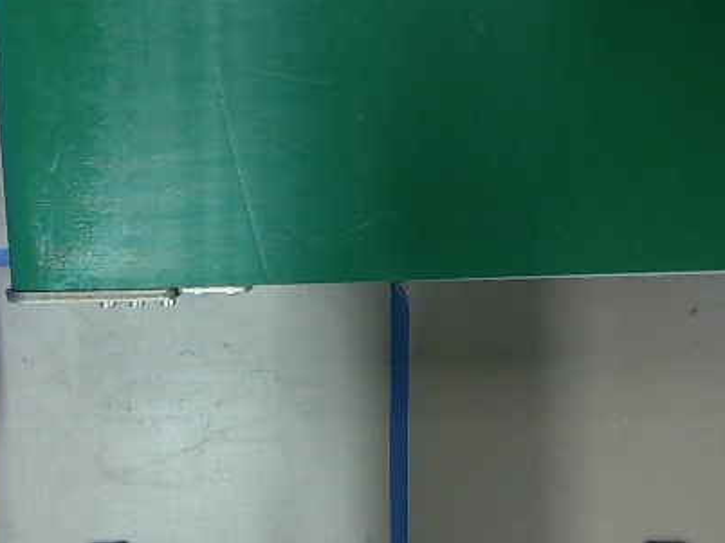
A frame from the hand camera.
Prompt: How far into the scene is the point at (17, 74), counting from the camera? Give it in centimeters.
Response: 37.2 cm

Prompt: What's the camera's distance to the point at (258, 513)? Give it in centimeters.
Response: 47.5 cm

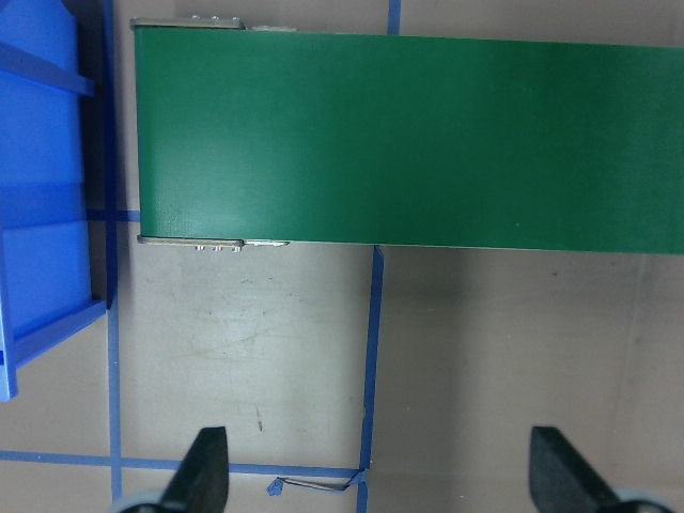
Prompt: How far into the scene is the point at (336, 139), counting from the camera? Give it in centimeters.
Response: 36.4 cm

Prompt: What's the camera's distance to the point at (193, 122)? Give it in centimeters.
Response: 36.2 cm

